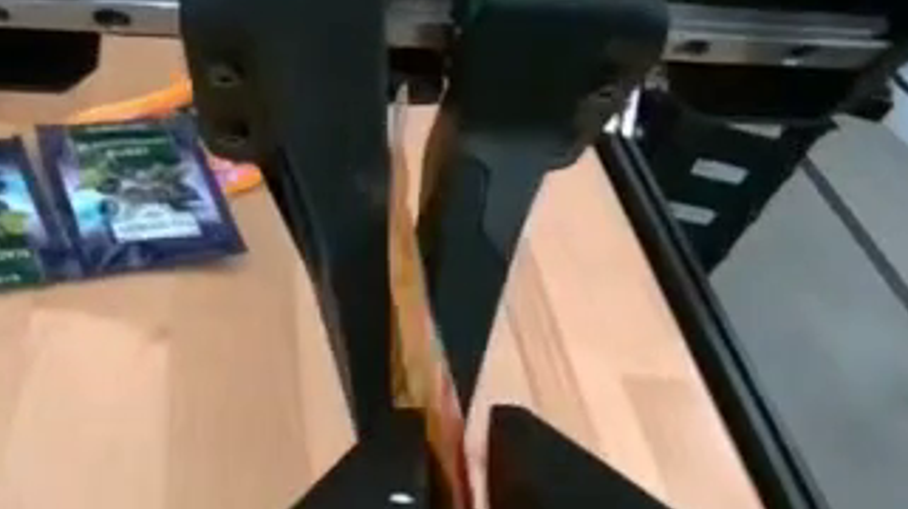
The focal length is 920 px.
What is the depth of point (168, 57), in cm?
44.2
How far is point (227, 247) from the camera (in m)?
0.356
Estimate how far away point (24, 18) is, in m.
0.159
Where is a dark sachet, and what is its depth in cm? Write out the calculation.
Position in the image: (145, 213)
Edges: (59, 203), (216, 181)
Span in pixels = √((216 - 59)² + (203 - 181)²) = 159 px
True span ≈ 6.4 cm
Depth = focal length · true span / span in pixels = 920 · 6.4 / 159 = 37.0 cm
